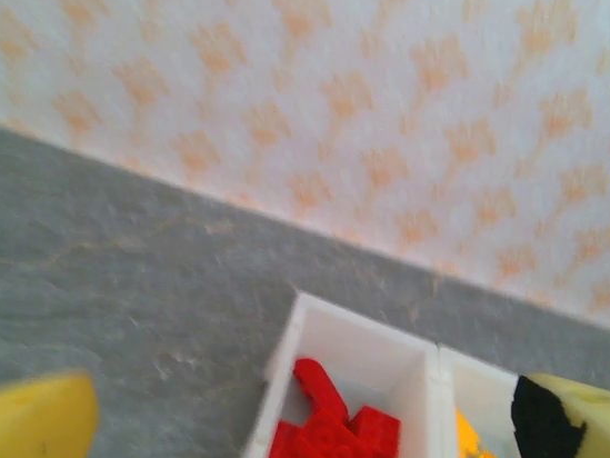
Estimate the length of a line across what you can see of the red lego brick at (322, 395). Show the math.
Physical size ~ 5.1 cm
Edges: (301, 359), (334, 415)
Apparent size = sqrt((334 - 301)**2 + (415 - 359)**2) = 65 px
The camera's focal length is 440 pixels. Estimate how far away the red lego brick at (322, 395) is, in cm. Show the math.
Depth = focal length * physical size / apparent size = 440 * 5.1 / 65 = 34.5 cm
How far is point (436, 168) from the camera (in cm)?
49.7
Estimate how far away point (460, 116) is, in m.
0.457
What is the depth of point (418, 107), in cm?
45.7
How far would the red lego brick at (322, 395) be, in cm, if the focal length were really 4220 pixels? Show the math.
Depth = focal length * physical size / apparent size = 4220 * 5.1 / 65 = 331.1 cm
